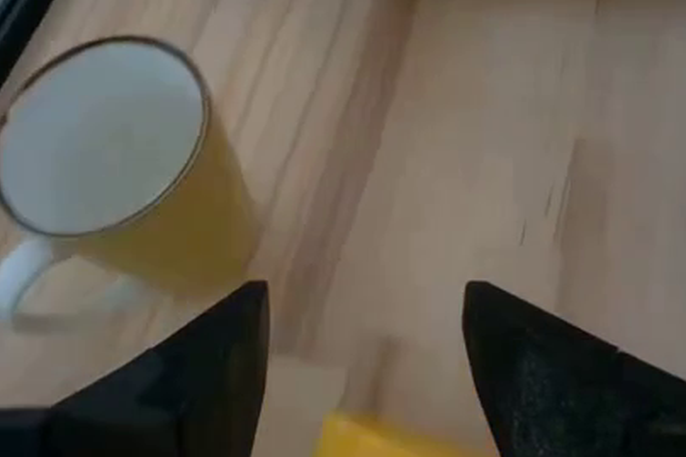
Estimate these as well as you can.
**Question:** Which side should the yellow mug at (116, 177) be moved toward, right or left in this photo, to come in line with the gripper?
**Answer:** right

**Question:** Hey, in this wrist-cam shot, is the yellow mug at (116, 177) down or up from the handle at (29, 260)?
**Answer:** up

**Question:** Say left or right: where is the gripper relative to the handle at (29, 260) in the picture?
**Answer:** right

